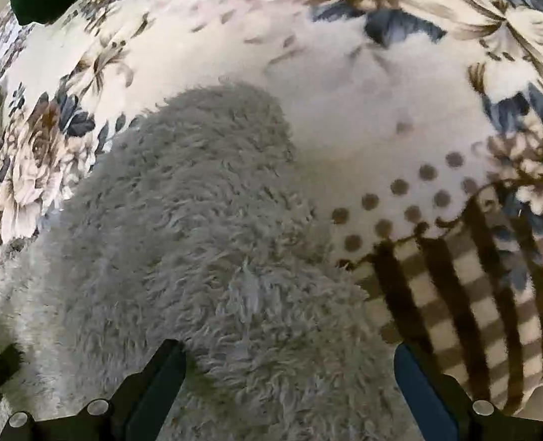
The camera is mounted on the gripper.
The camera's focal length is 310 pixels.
Prompt: Of the surface at (233, 40) and the surface at (140, 30), which sits deeper in the scene?
Response: Ranking the surface at (233, 40) and the surface at (140, 30) by depth, the farther comes out as the surface at (140, 30).

Prompt: What depth would a depth sensor at the camera report for the blanket at (391, 86)? Use millimeters.
Response: The blanket at (391, 86) is at a depth of 178 millimetres.

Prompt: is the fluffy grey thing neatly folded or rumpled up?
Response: it's rumpled up in a loose heap.

Prompt: Estimate depth: the surface at (360, 36). Use millimeters.
Response: Along the camera's viewing axis, the surface at (360, 36) is 192 millimetres out.

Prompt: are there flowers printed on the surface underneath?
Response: yes, there are flowers printed on it.

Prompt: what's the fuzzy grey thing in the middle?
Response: a soft, fluffy cloth

